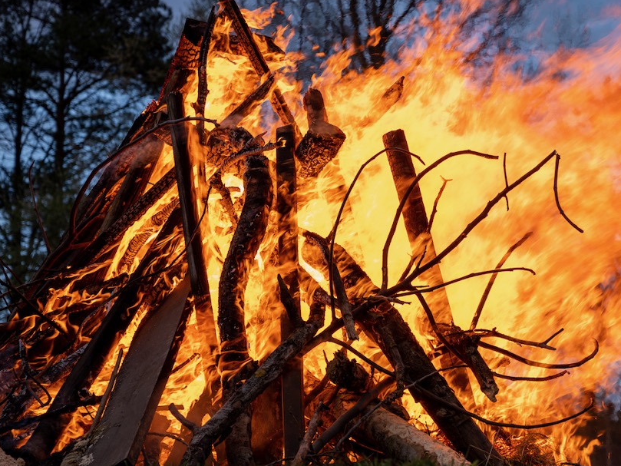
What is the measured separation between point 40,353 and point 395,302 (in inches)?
97.1

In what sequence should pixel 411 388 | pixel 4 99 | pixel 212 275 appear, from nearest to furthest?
pixel 411 388
pixel 212 275
pixel 4 99

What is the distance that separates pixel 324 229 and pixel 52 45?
16.4 meters

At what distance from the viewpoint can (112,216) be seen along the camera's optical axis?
527cm

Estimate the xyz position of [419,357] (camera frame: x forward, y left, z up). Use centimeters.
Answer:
(407, -60, -69)

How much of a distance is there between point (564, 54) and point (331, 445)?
394cm

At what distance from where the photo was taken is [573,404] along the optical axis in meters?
5.07

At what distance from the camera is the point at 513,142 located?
5623 mm

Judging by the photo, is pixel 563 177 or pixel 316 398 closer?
pixel 316 398

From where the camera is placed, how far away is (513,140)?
5.61 m

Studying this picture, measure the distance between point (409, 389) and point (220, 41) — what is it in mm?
2939

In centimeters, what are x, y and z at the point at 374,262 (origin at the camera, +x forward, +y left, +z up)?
(514, -45, -21)

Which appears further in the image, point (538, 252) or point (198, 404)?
point (538, 252)

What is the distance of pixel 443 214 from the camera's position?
5.56 meters

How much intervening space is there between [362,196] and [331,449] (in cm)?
206

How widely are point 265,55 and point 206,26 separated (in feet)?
1.86

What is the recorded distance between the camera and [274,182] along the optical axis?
15.2 feet

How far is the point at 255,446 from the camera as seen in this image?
3.92m

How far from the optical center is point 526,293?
16.8 feet

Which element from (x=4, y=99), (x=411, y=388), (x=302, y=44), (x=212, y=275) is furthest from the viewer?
(x=4, y=99)

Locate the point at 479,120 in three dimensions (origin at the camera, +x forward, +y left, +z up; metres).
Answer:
(5.58, -1.30, 0.86)

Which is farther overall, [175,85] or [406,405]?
[175,85]

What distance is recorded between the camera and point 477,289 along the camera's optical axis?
519 cm
